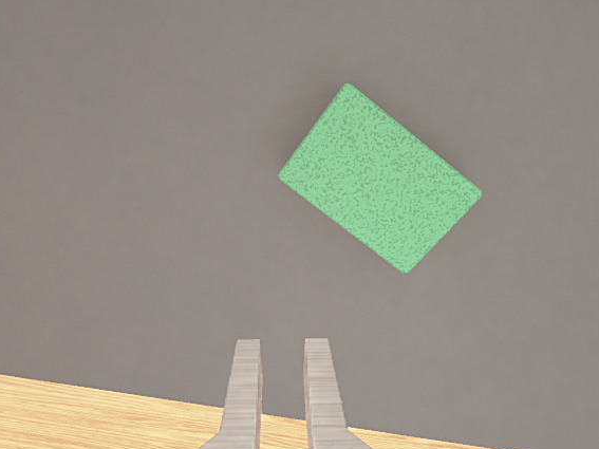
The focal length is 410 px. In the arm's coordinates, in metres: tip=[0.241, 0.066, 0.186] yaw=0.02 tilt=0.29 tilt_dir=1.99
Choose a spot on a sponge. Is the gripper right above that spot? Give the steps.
Sponge: pixel (378, 180)
Going straight down, the gripper lands at: (305, 239)
Error right in the picture ≈ 0.037 m
Error up in the picture ≈ 0.040 m
Picture right, in the arm's axes = (cos(yaw), sin(yaw)) = (cos(0.02), sin(0.02)) = (1.000, 0.020)
Picture up, in the arm's axes = (-sin(yaw), cos(yaw)) = (-0.020, 1.000)
Move = error right · picture right + error up · picture up = 0.037 · (1.000, 0.020) + 0.040 · (-0.020, 1.000) = (0.036, 0.041) m
Goal = tip + move = (0.241, 0.066) + (0.036, 0.041) = (0.277, 0.107) m
Distance to move = √(0.036² + 0.041²) = 0.055 m
Lined up (within 0.02 m)? 0.055 ≥ 0.02, so no
